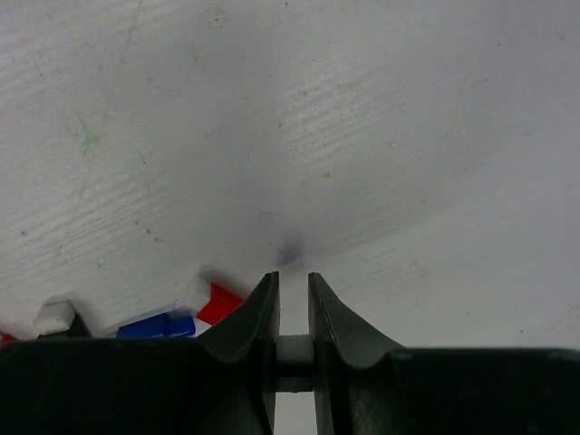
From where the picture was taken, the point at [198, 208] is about 14 cm away.
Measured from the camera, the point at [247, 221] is 15 cm away.
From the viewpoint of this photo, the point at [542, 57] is 13 cm away.
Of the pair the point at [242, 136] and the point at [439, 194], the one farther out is the point at [439, 194].
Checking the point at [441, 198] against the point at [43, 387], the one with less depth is the point at [43, 387].
